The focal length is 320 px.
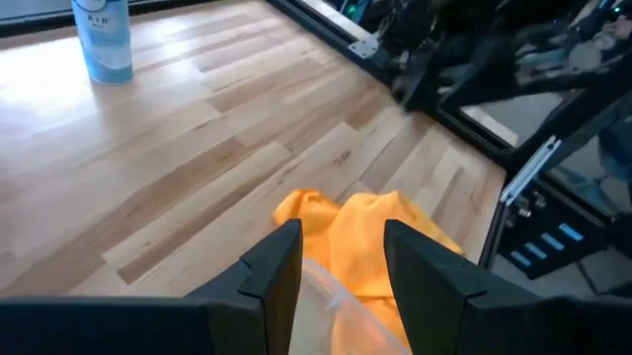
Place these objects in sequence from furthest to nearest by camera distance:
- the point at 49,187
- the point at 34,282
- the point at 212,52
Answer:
1. the point at 212,52
2. the point at 49,187
3. the point at 34,282

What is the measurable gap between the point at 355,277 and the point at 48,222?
335mm

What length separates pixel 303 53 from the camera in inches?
27.14

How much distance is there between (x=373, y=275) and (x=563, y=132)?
18.77 inches

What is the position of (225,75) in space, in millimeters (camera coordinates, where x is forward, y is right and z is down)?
(560, -163, -184)

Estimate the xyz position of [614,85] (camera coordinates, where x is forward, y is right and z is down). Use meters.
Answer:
(0.506, 0.474, -0.152)

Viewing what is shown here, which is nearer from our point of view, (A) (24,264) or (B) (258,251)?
(B) (258,251)

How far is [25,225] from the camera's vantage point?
1.042ft

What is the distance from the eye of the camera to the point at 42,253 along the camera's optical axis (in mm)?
308

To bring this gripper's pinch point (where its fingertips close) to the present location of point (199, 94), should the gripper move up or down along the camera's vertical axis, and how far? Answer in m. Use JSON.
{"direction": "up", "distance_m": 0.157}

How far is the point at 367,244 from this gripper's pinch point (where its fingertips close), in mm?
290

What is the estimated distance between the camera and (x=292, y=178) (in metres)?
0.470

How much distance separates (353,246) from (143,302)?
364 mm

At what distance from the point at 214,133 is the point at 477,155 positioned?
53.4 cm

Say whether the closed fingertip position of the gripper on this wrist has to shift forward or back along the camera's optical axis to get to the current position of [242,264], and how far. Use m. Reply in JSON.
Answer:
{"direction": "back", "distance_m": 0.037}

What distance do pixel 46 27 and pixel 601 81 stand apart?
2.889 ft

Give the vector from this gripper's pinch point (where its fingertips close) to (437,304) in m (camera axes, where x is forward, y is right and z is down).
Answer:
(-0.041, 0.016, 0.008)

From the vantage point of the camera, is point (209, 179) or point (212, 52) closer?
point (209, 179)

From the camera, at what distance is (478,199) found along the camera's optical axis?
1.927 ft

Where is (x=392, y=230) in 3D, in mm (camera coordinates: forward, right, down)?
(97, 22, 15)

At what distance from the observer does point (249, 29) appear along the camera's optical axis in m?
0.677

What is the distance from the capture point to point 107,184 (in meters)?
0.371

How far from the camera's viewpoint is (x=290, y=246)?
0.272ft

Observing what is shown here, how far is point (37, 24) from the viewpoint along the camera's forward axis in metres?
0.475

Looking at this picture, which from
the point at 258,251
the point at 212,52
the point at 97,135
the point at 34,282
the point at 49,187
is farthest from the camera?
the point at 212,52

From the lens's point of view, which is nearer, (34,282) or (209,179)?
(34,282)

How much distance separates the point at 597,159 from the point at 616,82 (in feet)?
7.846
